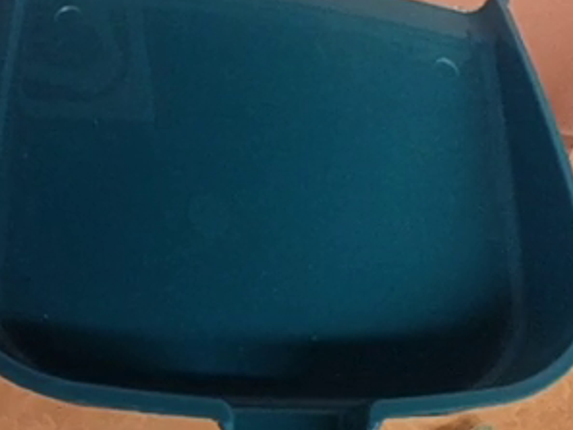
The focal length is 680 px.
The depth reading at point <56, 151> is 0.122 m.
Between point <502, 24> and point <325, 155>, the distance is 0.064 m.
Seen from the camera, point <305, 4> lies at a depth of 0.150 m.
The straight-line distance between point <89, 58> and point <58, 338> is 0.057 m.
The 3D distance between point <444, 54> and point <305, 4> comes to 0.035 m.
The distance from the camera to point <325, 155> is 0.134 m.
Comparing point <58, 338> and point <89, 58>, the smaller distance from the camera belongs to point <58, 338>.
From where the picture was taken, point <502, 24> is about 0.160 m away.
